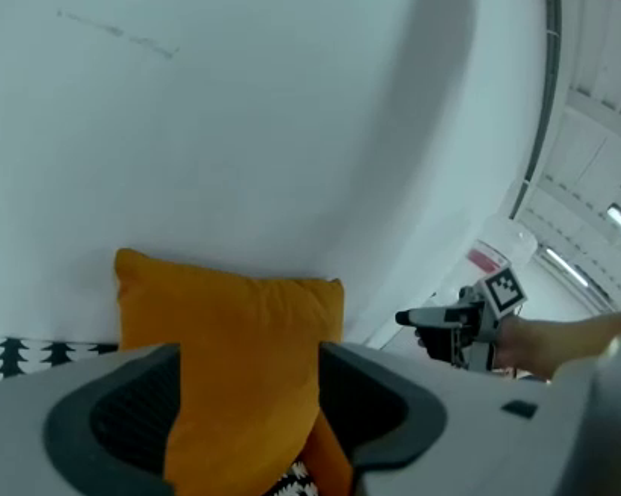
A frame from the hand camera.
Determine whether the spot at (x=70, y=67) is positioned farther from the camera than the pillow at (x=249, y=348). Answer yes or no. No
Depth reading at the spot at (x=138, y=268) (m)? 0.179 m
Which object, the spot at (x=209, y=422) or the spot at (x=305, y=406), has more distance to the camera? The spot at (x=305, y=406)
Tell me how far it is between the spot at (x=70, y=67) and the pillow at (x=249, y=348). Measure in m. 0.318 m
Estimate the camera's range to the spot at (x=405, y=182). Measure in m. 0.457 m
For the spot at (x=214, y=118) and the spot at (x=380, y=309), which is farther from the camera? The spot at (x=380, y=309)
How far is the spot at (x=380, y=309) from the spot at (x=209, y=422) (m)? 0.854 m
